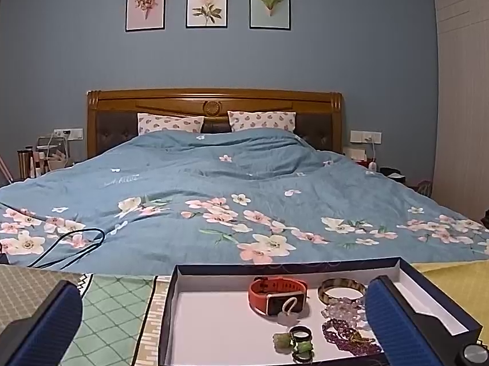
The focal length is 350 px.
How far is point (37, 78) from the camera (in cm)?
240.7
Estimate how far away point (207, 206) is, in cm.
91.0
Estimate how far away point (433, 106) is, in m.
2.397
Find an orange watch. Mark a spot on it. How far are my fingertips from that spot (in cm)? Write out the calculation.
Where the fingertips would meet: pixel (222, 273), depth ≈ 13.1 cm
Orange watch: pixel (272, 296), depth ≈ 34.9 cm
Forward = object depth - fingertip depth = 34.9 - 13.1 = 21.8 cm
Right of the fingertips ≈ 5.1 cm
Down from the fingertips ≈ 8.4 cm
Total distance = sqrt(forward^2 + right^2 + down^2) = sqrt(21.8^2 + 5.1^2 + 8.4^2) = 23.9 cm
